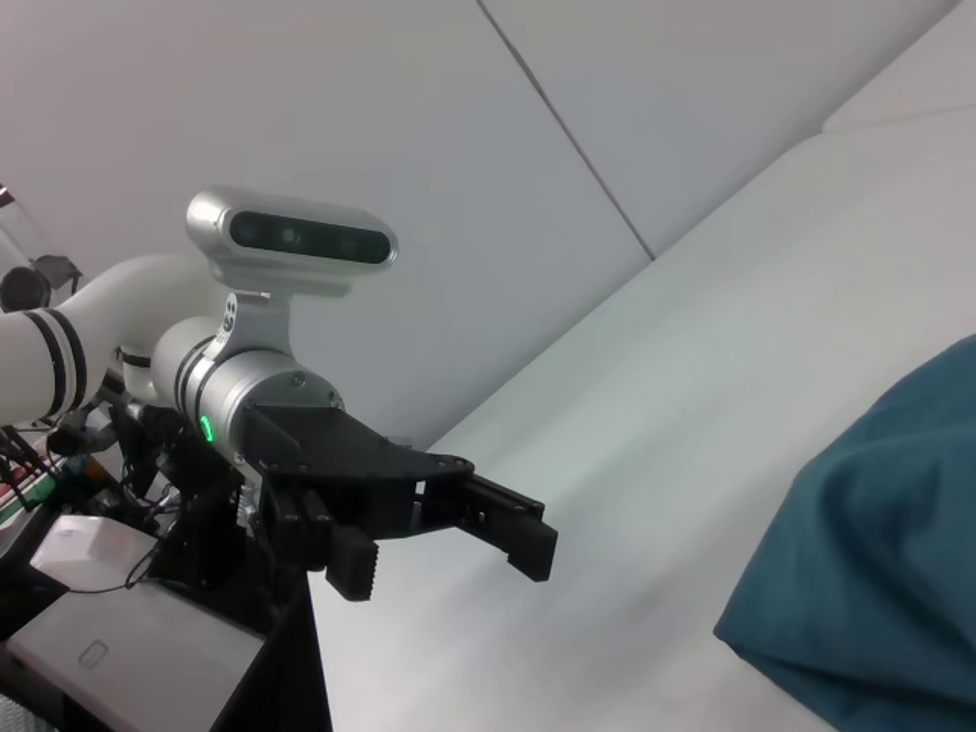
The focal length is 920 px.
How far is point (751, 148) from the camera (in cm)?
86.6
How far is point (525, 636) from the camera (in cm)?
47.0
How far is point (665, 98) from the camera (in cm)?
83.8
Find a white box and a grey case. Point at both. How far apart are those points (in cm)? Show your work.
White box: at (93, 548), depth ≈ 179.0 cm
Grey case: at (138, 656), depth ≈ 170.1 cm
Difference in the image plane ≈ 21.6 cm
Depth difference = 179.0 − 170.1 = 8.9 cm
Total distance = √(difference in the image plane² + depth difference²) = √(21.6² + 8.9²) = 23.4 cm
